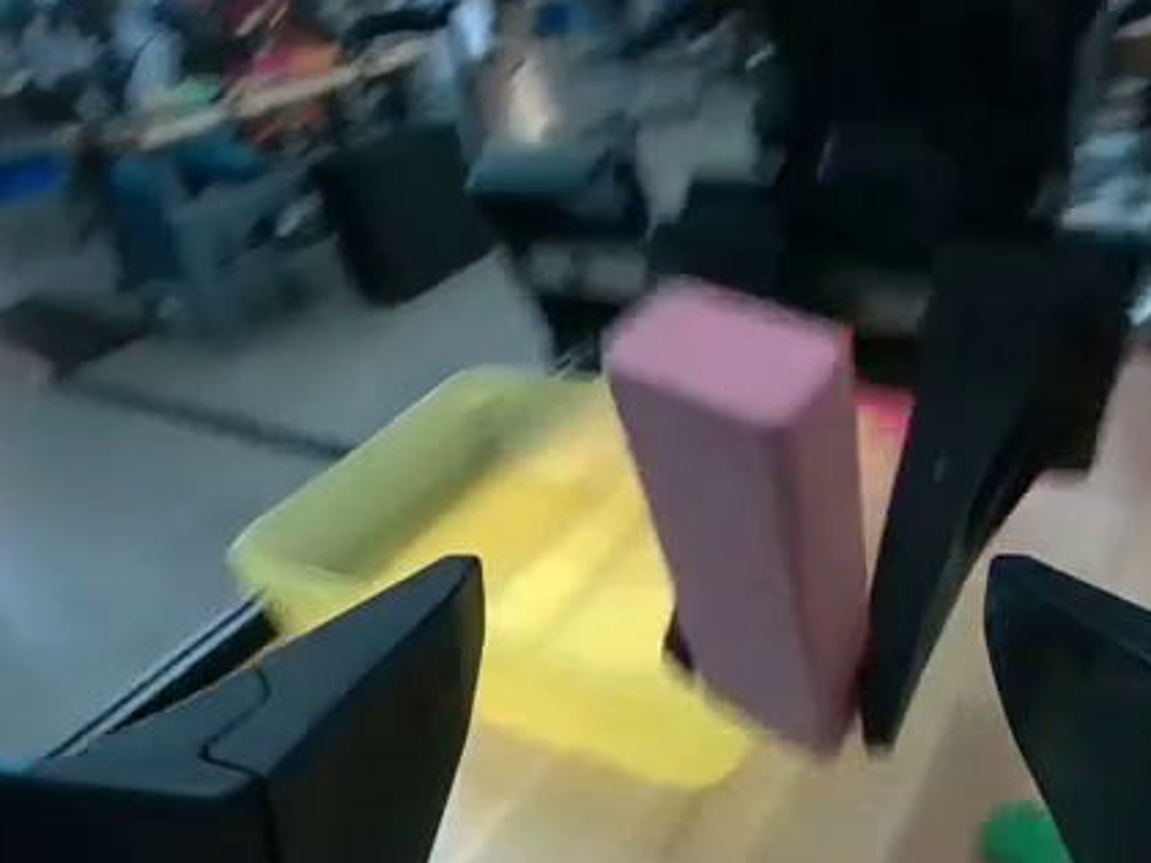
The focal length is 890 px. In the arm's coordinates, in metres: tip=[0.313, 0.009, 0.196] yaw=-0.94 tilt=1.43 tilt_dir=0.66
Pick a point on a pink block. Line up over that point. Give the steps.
Pink block: pixel (735, 505)
Spot straight below the gripper: (746, 601)
Error right in the picture ≈ 0.001 m
Error up in the picture ≈ 0.003 m
Picture right, in the arm's axes = (cos(yaw), sin(yaw)) = (cos(-0.94), sin(-0.94)) = (0.590, -0.808)
Picture up, in the arm's axes = (-sin(yaw), cos(yaw)) = (0.808, 0.590)
Move = error right * picture right + error up * picture up = 0.001 * (0.590, -0.808) + 0.003 * (0.808, 0.590) = (0.003, 0.001) m
New position = tip + move = (0.313, 0.009) + (0.003, 0.001) = (0.316, 0.010) m
Length of the move = sqrt(0.003^2 + 0.001^2) = 0.003 m
Lined up before moving (within 0.02 m)? 0.003 < 0.02, so yes
